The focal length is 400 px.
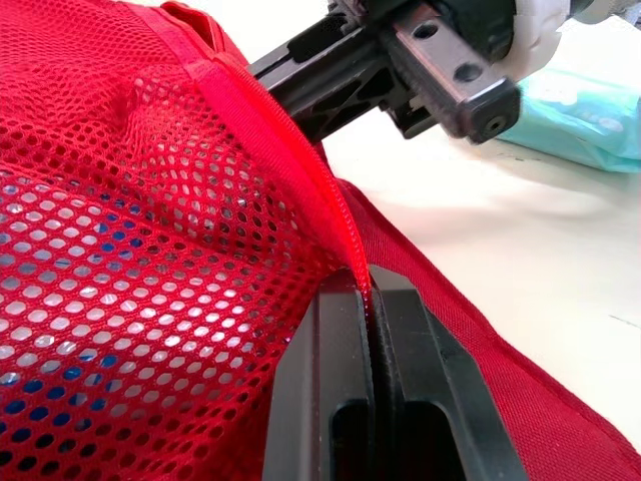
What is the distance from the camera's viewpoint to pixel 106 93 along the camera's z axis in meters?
0.12

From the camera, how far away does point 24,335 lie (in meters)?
0.08

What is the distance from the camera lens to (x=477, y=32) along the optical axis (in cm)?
11.0

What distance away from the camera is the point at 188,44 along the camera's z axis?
0.400ft

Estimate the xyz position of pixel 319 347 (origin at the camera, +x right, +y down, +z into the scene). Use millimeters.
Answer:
(0, 17, 63)

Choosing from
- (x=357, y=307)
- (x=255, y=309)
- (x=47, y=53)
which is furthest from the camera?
(x=47, y=53)

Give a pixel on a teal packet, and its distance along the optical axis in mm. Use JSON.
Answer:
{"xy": [576, 105], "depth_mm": 229}

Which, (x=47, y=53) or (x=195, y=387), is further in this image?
(x=47, y=53)

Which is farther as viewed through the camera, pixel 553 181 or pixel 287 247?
pixel 553 181

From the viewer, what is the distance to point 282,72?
4.39 inches

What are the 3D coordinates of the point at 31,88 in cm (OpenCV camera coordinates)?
(-8.8, -4.7, 11.7)

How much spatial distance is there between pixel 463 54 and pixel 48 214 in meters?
0.11

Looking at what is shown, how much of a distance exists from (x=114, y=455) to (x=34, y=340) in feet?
0.10

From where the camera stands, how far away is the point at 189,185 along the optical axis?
10.4 cm

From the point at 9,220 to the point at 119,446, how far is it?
5.8 cm

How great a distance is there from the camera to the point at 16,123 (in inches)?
4.11

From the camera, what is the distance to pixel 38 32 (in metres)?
0.14

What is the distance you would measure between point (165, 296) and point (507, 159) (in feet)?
0.66
